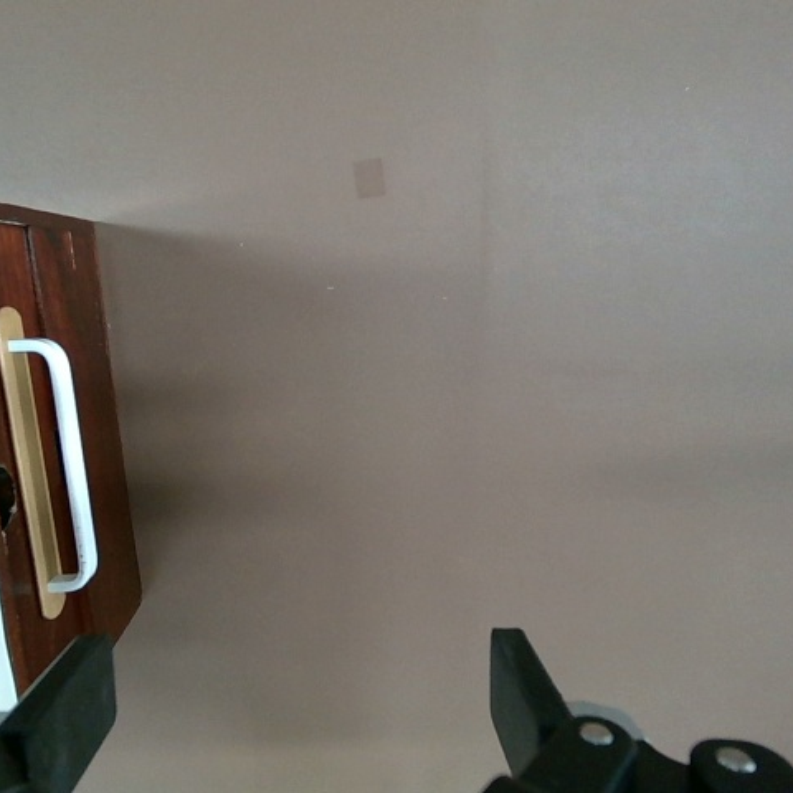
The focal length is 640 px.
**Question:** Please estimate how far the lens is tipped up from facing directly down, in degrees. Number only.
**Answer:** 12

